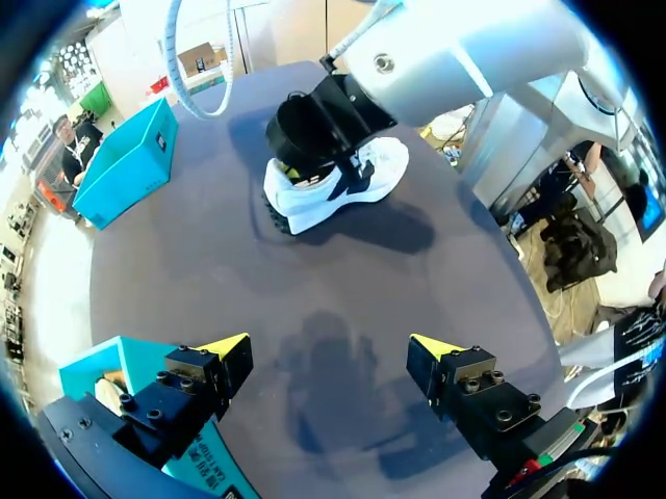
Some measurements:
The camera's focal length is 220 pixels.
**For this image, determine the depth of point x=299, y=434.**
approx. 23.1 centimetres

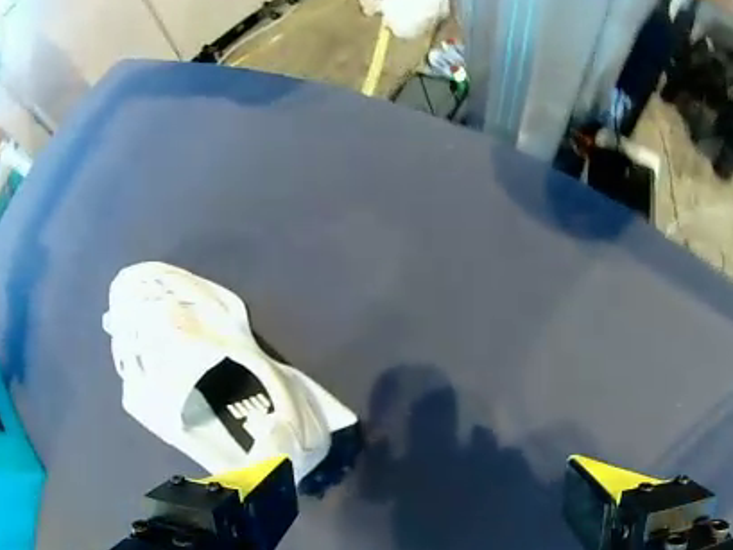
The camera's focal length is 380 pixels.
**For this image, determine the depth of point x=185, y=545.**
approx. 5.6 centimetres

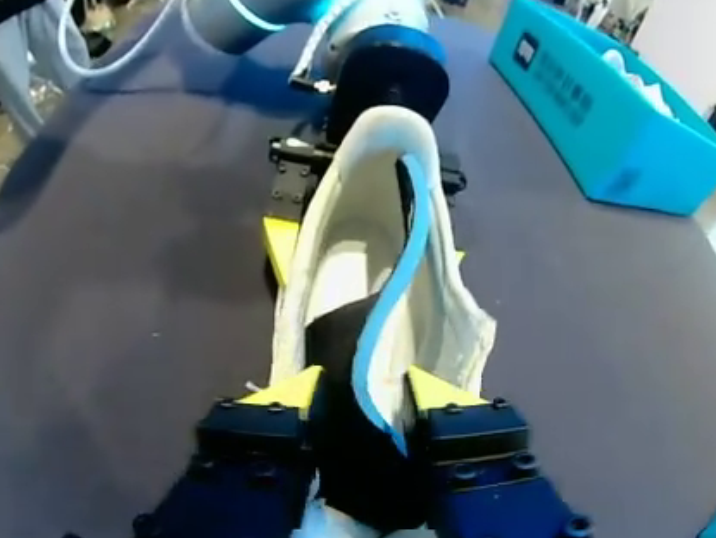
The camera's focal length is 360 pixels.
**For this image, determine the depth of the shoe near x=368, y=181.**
approx. 18.2 centimetres

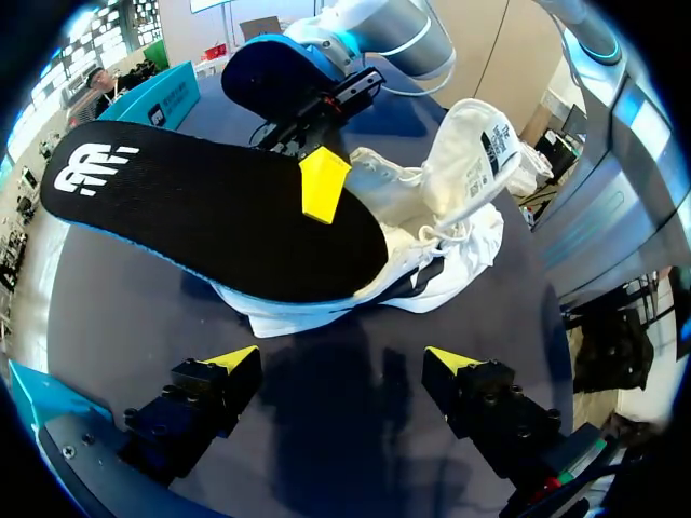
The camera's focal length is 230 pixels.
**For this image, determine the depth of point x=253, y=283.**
approx. 9.1 centimetres

